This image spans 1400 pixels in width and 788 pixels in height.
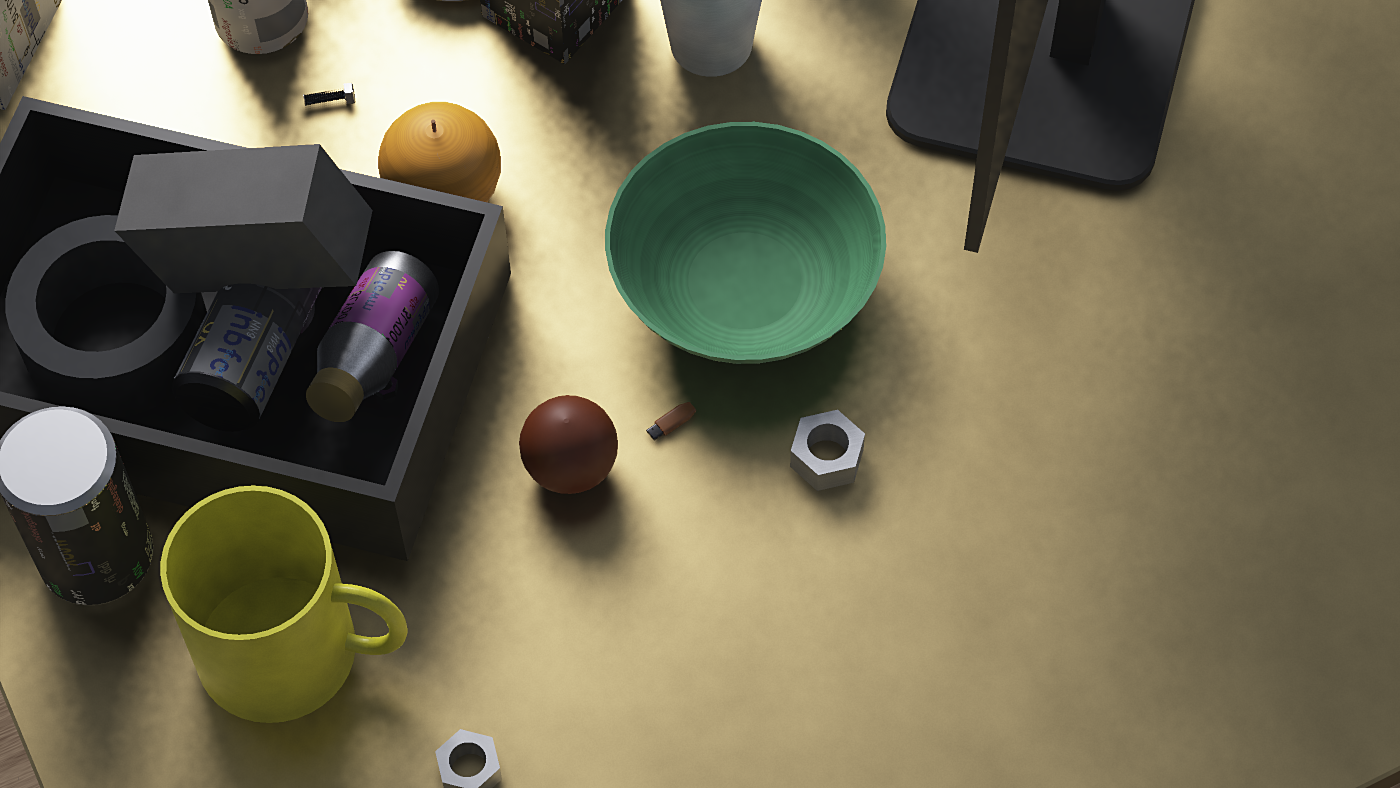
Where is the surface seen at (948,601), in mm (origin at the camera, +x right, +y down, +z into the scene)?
(141, 118, 1592)

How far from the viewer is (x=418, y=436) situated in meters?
1.561

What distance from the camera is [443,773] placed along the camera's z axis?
5.006ft

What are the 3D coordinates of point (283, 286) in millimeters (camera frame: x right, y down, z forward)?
(-239, -62, 1609)

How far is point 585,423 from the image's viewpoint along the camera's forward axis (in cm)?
158.8

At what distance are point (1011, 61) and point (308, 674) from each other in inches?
19.69

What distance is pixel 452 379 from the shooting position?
5.287 ft

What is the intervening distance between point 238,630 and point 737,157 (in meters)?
0.414

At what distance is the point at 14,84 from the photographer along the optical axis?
1.764m

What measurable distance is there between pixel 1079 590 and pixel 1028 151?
294 mm

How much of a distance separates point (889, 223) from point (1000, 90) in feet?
1.048

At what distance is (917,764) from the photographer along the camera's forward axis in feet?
5.068

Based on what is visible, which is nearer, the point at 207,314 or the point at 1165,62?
the point at 207,314

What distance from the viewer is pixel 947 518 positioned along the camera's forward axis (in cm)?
161.8

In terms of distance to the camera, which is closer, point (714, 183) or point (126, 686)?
point (126, 686)

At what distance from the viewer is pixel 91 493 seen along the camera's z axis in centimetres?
149.4

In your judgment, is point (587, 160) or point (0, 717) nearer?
point (587, 160)

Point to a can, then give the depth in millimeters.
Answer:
(240, 353), 1585 millimeters
